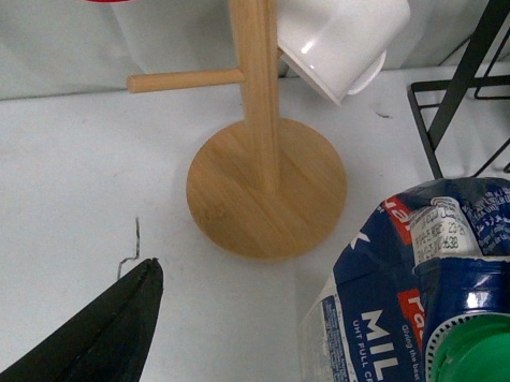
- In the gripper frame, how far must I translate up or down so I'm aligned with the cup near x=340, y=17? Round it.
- 1 inch up
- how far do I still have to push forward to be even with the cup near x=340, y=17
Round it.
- 6 inches
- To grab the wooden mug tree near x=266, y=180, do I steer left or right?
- left
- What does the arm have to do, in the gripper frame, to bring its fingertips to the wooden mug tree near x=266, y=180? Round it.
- 1 inch left, 4 inches down and 8 inches forward
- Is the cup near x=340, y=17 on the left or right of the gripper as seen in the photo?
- right
